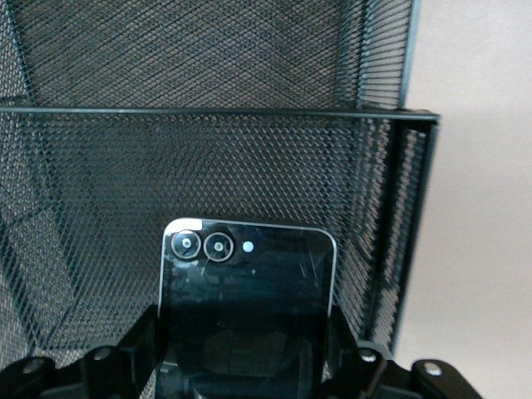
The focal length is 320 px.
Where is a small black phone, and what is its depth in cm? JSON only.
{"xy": [247, 291], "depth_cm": 13.5}
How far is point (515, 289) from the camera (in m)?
0.325
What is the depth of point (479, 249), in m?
0.308
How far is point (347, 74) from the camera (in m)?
0.246
